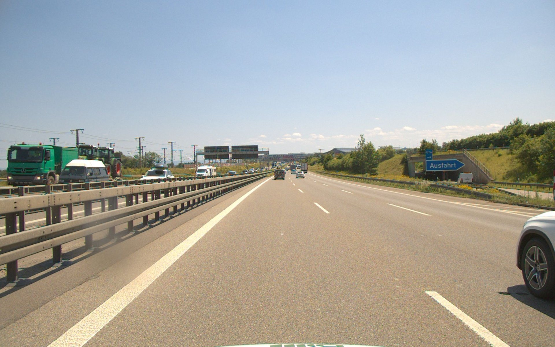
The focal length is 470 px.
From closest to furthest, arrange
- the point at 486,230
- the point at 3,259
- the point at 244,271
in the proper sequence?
1. the point at 3,259
2. the point at 244,271
3. the point at 486,230

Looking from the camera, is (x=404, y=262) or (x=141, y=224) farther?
(x=141, y=224)

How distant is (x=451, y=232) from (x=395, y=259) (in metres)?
4.51

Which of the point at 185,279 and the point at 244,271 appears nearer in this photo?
the point at 185,279

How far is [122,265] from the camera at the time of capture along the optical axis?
7.49m

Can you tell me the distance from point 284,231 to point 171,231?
112 inches

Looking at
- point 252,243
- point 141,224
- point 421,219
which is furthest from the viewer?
point 421,219

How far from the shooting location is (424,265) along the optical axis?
306 inches

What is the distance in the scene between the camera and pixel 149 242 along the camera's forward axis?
9.91 m

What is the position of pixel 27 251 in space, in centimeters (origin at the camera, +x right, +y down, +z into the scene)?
(-320, 97, 587)

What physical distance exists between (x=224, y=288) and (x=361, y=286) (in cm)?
182

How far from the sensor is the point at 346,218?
15.5 metres

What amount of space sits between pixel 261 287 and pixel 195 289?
2.82 feet

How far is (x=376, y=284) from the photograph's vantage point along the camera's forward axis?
6.41 metres

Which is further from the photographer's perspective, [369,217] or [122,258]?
[369,217]

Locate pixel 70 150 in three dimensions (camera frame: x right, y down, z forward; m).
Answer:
(-16.68, -1.50, 36.79)

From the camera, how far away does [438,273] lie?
7.15 metres

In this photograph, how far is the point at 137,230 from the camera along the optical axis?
11842 millimetres

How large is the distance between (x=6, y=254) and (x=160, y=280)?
190cm

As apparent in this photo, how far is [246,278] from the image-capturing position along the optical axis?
6736 millimetres

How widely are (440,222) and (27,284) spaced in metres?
11.7

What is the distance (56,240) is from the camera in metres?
6.62

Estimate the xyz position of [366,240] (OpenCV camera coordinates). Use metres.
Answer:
(1.89, 1.49, 10.52)
